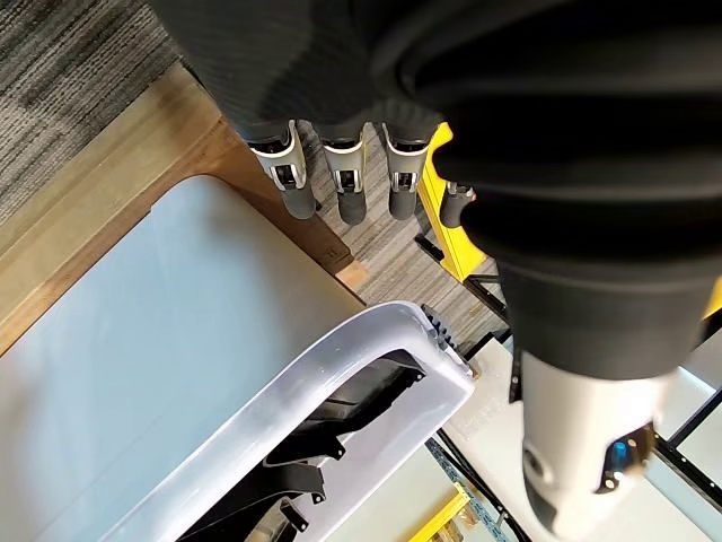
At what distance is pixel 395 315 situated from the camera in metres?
0.23

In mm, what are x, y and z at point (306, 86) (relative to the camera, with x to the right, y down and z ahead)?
(-13, -43, 74)

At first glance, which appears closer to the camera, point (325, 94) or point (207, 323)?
point (325, 94)

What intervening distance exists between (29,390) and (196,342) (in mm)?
255

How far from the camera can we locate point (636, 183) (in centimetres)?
4.4

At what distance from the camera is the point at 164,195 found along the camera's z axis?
0.43 metres

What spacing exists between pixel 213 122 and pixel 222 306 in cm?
24.5

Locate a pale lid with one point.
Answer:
[148,374]

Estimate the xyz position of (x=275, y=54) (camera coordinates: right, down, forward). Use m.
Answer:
(-0.018, -0.045, 0.067)

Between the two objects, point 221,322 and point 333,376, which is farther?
point 221,322

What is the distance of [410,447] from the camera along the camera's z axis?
20.27 inches

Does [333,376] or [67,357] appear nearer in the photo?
[333,376]

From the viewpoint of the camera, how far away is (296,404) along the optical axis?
0.710ft

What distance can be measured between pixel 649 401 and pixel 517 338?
0.02 m

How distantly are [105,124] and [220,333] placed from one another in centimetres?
46.4

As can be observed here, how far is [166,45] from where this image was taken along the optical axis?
51.6cm

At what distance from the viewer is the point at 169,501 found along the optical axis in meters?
0.21

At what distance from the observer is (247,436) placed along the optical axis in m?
0.22
